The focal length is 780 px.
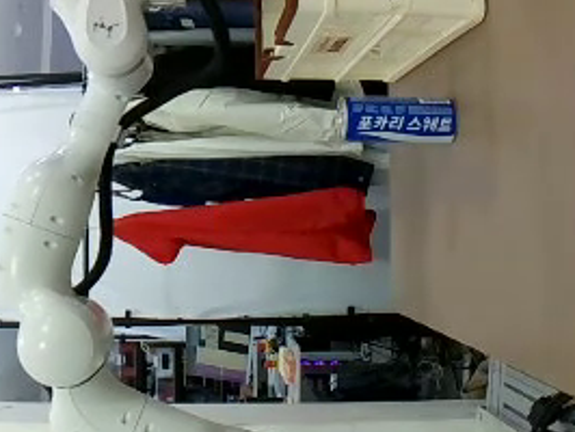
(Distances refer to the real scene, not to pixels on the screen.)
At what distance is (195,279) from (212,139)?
0.724 m

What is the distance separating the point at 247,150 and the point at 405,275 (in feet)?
3.495

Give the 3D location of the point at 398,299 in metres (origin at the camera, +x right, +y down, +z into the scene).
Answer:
(0.165, 0.121, 1.132)

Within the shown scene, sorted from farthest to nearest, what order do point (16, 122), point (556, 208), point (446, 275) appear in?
point (16, 122) > point (446, 275) > point (556, 208)

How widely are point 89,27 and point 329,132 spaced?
1170 millimetres

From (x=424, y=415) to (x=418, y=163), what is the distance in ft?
4.193

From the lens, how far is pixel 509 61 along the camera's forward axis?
727 millimetres

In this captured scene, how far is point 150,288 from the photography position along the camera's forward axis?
2.638m

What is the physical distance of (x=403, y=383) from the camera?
3.896 m

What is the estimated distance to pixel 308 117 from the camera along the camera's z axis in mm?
2037

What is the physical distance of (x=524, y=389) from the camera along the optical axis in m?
0.993

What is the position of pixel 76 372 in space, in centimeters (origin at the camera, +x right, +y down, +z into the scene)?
(-26.2, 19.4, 92.5)

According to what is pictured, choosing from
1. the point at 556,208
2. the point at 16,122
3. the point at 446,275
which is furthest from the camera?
the point at 16,122

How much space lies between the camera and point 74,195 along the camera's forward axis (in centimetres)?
100.3

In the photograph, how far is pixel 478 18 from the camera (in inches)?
30.90

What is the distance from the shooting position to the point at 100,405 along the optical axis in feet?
3.090

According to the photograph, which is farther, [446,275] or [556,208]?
[446,275]

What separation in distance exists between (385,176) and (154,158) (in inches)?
26.61

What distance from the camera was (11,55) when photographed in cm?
530.4

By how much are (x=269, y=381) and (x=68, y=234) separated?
2.817 m

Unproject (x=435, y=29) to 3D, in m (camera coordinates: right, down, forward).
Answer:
(0.165, -0.208, 0.834)
